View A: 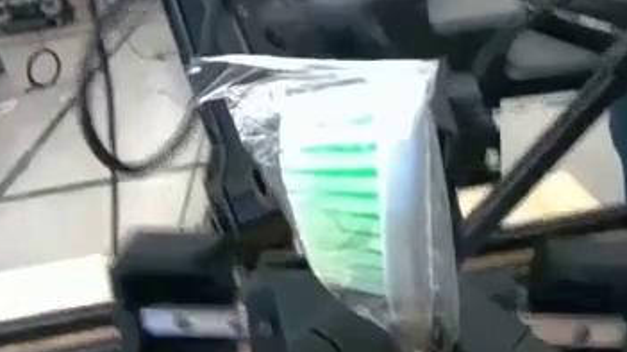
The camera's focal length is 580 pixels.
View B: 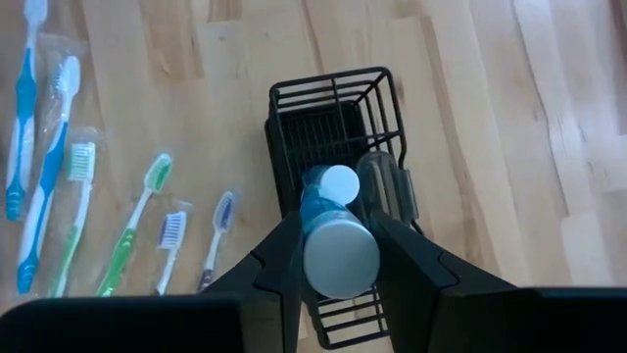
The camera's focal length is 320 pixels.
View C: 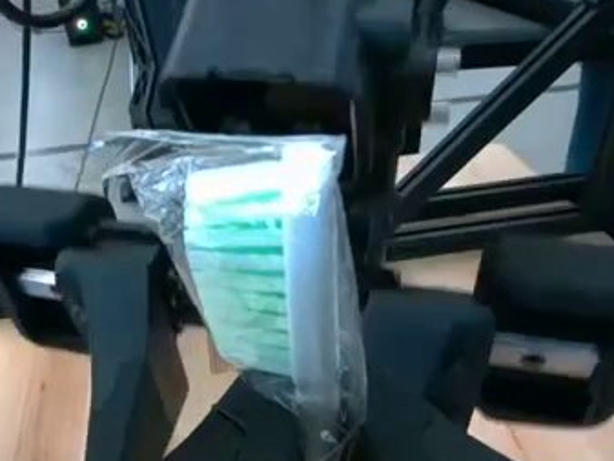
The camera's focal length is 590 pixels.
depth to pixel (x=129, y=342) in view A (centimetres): 21.2
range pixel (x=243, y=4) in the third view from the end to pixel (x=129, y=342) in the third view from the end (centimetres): 21.7
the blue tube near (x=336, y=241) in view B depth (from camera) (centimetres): 8.6
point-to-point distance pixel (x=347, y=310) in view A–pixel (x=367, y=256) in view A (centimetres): 0.8
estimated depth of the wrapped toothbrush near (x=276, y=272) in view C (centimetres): 8.1
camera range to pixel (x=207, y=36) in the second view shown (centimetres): 27.5
